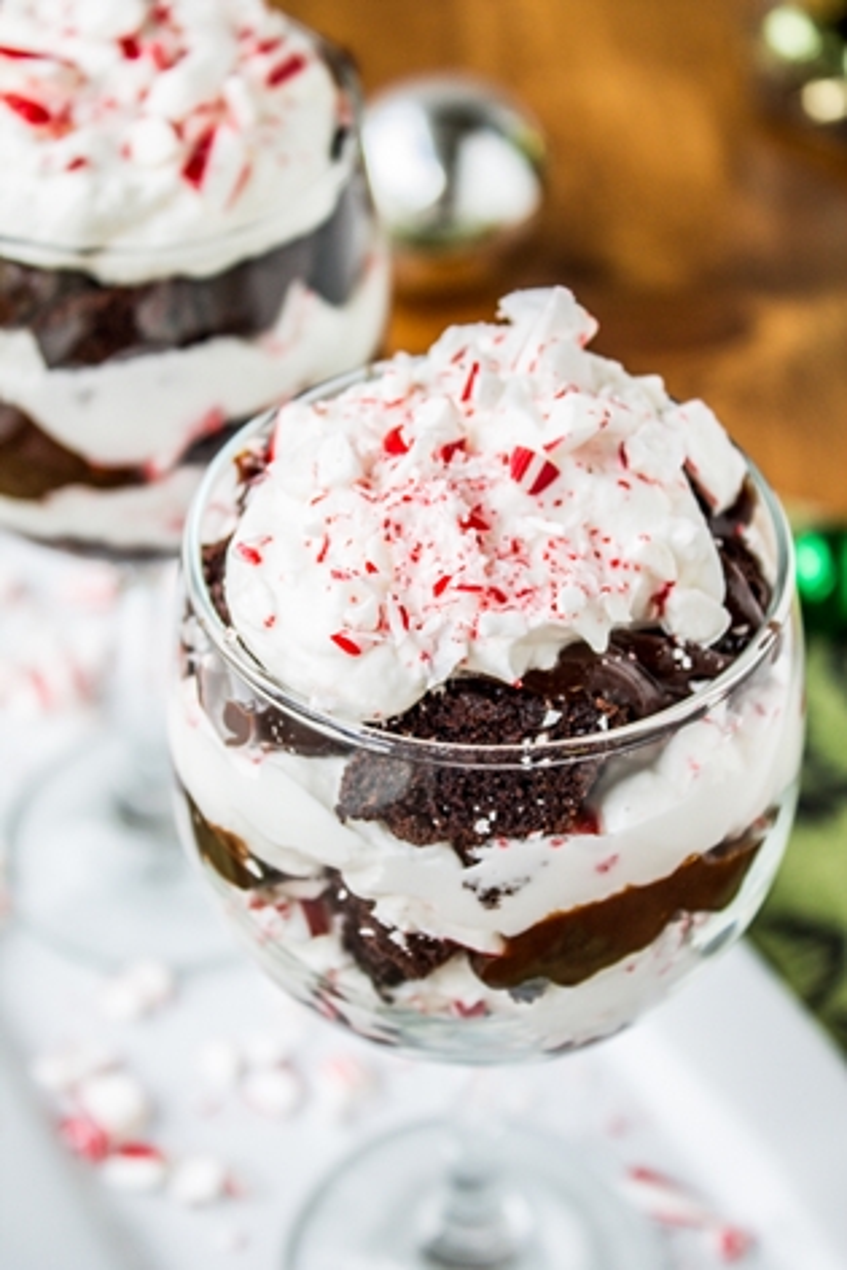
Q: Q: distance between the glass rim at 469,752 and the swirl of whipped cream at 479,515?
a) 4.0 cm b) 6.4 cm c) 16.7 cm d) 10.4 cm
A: a
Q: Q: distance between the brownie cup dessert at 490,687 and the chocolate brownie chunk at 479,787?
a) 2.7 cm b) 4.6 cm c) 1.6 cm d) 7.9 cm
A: c
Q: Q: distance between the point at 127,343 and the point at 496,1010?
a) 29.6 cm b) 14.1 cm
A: b
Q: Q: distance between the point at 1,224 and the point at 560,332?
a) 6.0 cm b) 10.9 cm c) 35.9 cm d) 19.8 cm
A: b
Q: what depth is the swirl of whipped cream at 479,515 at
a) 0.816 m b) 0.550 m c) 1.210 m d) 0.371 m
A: d
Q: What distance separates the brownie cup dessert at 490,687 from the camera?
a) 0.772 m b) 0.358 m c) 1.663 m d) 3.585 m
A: b
